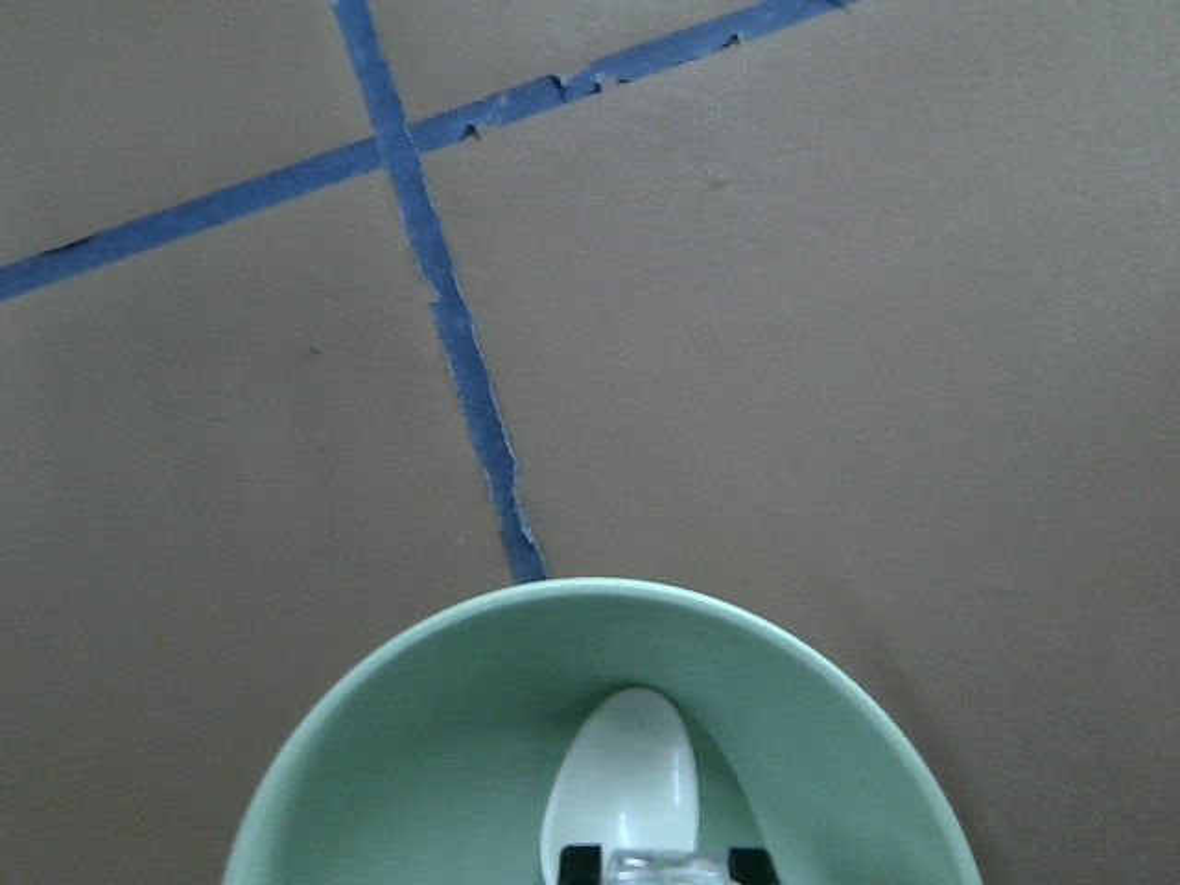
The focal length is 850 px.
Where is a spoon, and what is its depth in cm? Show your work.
Pixel: (624, 788)
Opposite edges: (550, 796), (693, 761)
Span in the image = √((693 − 550)² + (796 − 761)²) = 147 px
Real span ≈ 3.3 cm
Distance = focal length × real span / span in the image = 850 × 3.3 / 147 = 19.1 cm
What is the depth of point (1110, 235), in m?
0.219
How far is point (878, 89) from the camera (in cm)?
23.0
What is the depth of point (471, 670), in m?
0.172
